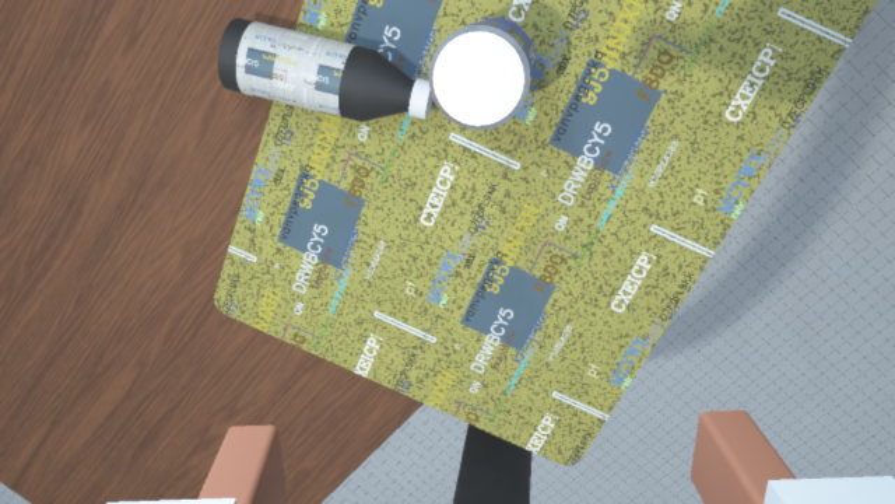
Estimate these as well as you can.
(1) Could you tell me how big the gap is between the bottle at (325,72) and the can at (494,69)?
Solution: around 1.4 cm
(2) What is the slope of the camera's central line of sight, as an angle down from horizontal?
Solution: around 67°
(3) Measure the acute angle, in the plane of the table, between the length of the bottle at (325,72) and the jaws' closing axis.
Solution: around 13°
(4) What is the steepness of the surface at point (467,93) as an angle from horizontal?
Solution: around 0°
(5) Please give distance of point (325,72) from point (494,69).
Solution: around 14.9 cm
